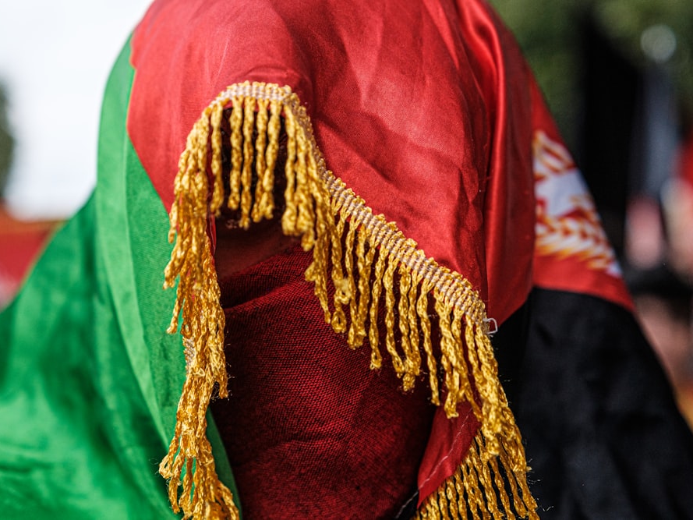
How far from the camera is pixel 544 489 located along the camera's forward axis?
1.63 meters

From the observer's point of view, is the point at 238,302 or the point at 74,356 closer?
the point at 238,302

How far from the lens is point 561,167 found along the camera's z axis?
185cm

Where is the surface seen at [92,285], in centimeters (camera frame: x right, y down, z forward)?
(-61, 6, 179)

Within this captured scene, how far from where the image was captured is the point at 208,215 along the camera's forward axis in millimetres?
1047

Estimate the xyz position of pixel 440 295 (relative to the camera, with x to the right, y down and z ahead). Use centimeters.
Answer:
(14, 5, 113)

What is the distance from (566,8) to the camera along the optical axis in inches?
454

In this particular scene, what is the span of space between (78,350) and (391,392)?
79 cm

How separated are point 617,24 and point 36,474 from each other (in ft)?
33.0

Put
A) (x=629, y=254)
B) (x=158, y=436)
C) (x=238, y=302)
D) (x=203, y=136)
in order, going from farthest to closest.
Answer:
(x=629, y=254) > (x=158, y=436) > (x=238, y=302) > (x=203, y=136)

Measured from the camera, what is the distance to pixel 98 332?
1664 mm

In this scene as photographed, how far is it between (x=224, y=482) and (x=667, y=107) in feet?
20.4

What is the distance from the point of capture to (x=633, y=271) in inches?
225

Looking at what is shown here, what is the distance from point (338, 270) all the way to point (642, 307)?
4.74 m

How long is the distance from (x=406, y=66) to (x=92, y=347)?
0.95 metres

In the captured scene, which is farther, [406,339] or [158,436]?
[158,436]

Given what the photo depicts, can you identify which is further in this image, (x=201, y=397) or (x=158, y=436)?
(x=158, y=436)

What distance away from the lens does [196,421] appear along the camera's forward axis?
114 centimetres

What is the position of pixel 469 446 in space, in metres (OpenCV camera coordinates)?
(0.21, 0.32, 1.26)

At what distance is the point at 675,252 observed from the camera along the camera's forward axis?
21.2 ft

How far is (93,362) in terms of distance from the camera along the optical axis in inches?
65.2

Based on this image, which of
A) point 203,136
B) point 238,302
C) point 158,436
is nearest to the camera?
point 203,136

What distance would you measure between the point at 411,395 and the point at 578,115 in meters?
5.46
